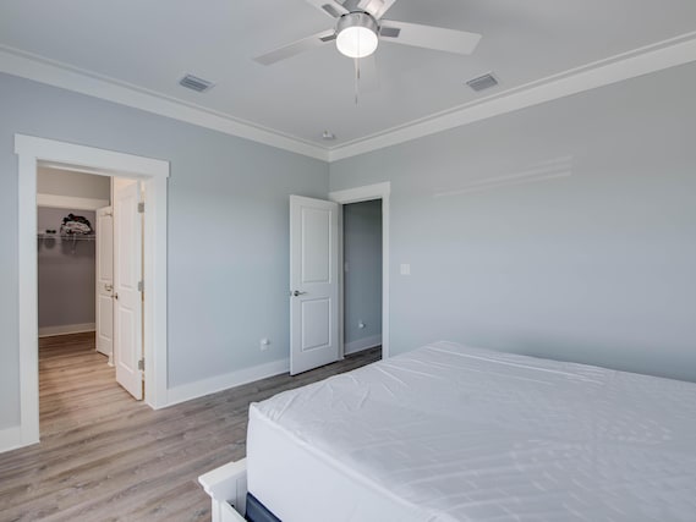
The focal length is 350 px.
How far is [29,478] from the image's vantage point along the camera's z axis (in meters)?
2.07

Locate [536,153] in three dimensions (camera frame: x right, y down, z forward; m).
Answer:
(1.50, -0.86, 2.76)

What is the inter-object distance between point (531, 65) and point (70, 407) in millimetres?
4543

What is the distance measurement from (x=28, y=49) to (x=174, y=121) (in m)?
0.98

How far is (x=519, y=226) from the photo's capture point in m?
2.86

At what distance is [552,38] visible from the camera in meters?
2.15

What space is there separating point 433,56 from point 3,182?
2972mm

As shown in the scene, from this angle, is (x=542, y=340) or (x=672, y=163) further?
(x=542, y=340)

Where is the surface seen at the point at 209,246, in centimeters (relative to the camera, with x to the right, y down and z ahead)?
(-131, -14, 333)

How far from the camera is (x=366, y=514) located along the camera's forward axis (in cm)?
96

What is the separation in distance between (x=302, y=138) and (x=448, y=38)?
254 cm

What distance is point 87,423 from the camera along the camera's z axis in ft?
8.96

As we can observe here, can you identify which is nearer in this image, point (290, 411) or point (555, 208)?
point (290, 411)

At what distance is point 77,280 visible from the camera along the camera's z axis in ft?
20.1

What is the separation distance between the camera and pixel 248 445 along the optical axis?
139 cm

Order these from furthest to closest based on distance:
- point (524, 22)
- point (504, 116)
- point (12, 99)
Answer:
point (504, 116) → point (12, 99) → point (524, 22)

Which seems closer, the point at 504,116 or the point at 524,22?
the point at 524,22

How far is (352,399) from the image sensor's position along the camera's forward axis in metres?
1.53

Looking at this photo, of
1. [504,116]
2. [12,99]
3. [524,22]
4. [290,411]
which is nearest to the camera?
[290,411]

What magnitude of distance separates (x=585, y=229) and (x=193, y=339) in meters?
3.36

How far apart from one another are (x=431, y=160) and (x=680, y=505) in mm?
3000

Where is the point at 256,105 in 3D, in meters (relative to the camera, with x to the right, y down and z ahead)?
(-0.82, -1.38, 3.13)

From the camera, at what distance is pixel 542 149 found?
2.73 metres
